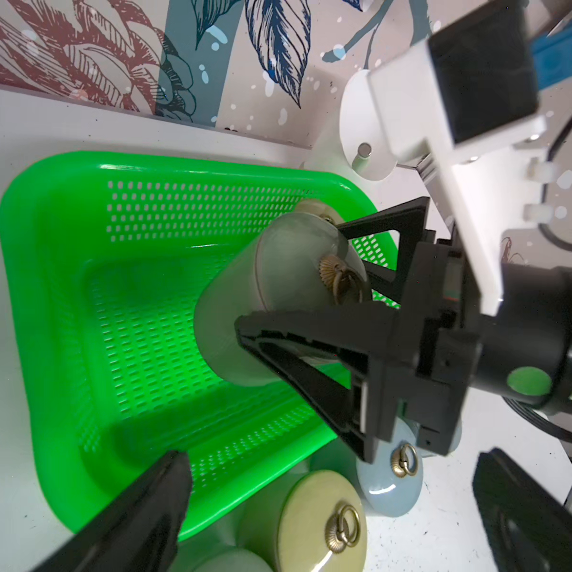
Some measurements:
Along the approach direction, how far must the gripper still advance to reach the basket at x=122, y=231 (mm)? Return JSON.
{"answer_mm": 225}
How far do I need to slide sideways to line up with the basket (mm)? Return JSON. Use signs: + is right.
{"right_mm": -198}
